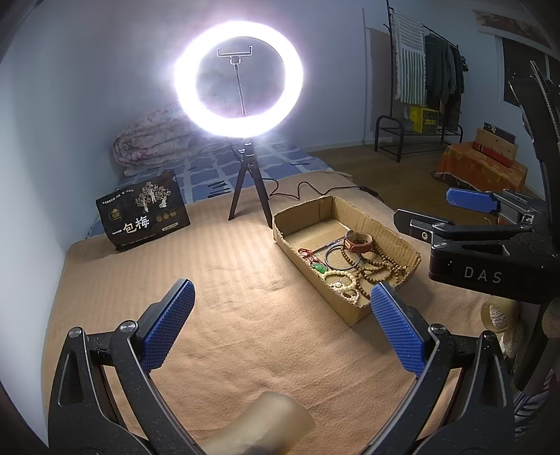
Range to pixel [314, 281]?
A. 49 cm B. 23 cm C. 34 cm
C
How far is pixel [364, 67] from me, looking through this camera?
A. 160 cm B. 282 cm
A
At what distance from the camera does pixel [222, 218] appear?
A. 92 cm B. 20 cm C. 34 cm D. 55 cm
D
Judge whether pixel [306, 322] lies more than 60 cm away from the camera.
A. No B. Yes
A
